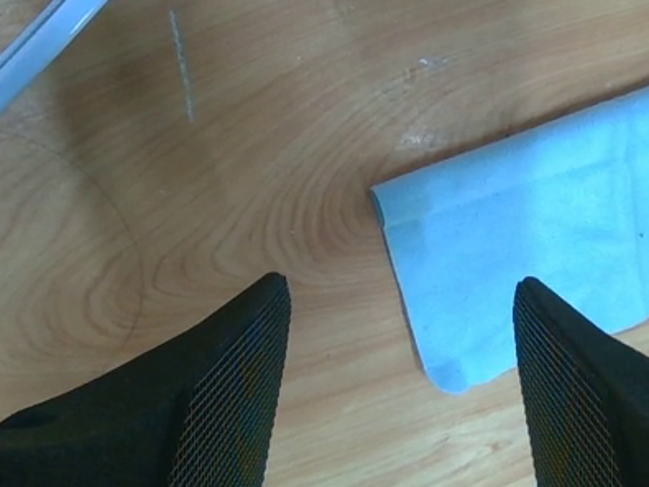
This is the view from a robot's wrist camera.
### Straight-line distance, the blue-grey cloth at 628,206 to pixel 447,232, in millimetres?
53

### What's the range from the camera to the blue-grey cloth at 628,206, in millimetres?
187

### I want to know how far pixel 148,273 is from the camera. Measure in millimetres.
166

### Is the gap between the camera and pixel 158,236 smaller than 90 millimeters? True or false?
False

